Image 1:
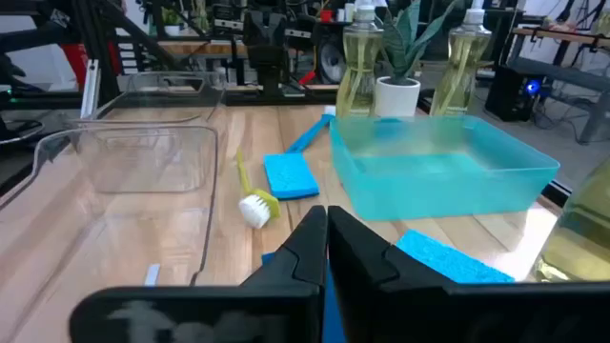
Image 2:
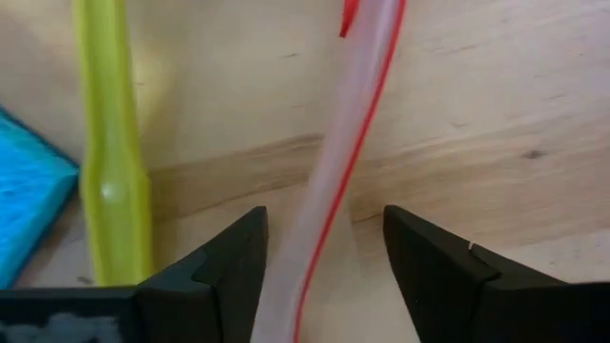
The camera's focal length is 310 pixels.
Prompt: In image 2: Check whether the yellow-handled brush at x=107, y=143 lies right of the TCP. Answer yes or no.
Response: no

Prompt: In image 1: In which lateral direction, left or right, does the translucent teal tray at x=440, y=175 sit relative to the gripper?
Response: To line up with the translucent teal tray at x=440, y=175, the gripper must shift right.

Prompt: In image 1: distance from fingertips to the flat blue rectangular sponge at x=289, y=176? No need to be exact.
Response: The flat blue rectangular sponge at x=289, y=176 sits 13 inches from the gripper's fingertips.

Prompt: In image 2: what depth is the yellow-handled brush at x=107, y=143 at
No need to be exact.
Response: Relative to the camera, the yellow-handled brush at x=107, y=143 sits at a depth of 4 inches.

